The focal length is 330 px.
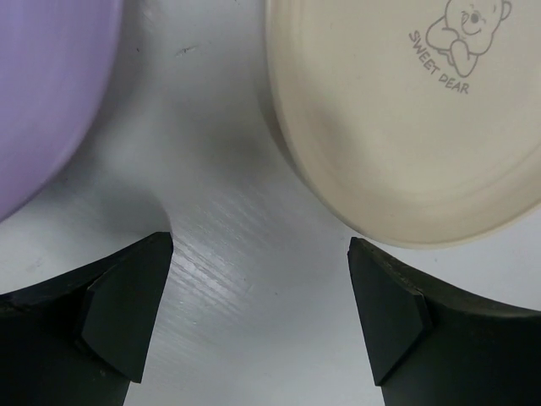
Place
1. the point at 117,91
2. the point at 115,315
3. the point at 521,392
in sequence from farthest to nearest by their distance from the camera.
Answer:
the point at 117,91 → the point at 115,315 → the point at 521,392

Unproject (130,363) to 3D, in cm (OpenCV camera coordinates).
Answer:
(-4.7, 5.2, 11.0)

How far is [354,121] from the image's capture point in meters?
0.152

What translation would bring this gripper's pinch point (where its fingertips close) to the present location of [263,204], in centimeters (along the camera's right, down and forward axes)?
(0.3, -1.8, 0.8)

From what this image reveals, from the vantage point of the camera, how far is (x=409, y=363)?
8.3 centimetres

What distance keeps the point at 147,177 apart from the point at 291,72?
73 mm

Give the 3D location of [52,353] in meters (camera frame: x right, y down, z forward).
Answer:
(-0.047, 0.032, 0.071)

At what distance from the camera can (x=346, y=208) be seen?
0.167m

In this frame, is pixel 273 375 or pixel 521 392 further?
pixel 273 375

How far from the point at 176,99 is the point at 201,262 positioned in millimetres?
77

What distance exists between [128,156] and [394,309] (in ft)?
0.366

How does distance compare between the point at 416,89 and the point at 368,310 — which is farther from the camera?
the point at 416,89

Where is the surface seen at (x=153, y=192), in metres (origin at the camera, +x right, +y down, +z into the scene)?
(-0.050, -0.006, 0.141)

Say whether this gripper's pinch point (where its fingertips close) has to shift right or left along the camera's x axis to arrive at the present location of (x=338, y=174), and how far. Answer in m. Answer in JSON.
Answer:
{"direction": "right", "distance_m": 0.039}

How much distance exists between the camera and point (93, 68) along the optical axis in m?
0.104

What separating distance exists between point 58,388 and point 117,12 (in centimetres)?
10.1

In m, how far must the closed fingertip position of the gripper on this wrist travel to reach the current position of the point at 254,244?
0.017

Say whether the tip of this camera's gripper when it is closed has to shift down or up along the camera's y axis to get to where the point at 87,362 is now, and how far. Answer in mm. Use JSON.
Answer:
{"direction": "down", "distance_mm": 24}

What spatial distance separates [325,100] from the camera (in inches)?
5.68

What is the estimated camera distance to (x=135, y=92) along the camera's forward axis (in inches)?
4.88

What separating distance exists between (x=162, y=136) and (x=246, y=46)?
4.8 centimetres

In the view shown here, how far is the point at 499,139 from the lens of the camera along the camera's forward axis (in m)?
0.181

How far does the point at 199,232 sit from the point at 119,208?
3.6 cm

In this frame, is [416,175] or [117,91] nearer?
[117,91]

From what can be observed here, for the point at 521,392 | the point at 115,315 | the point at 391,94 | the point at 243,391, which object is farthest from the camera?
the point at 243,391

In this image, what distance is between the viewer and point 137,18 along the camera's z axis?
4.50 inches

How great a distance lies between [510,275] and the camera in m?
0.238
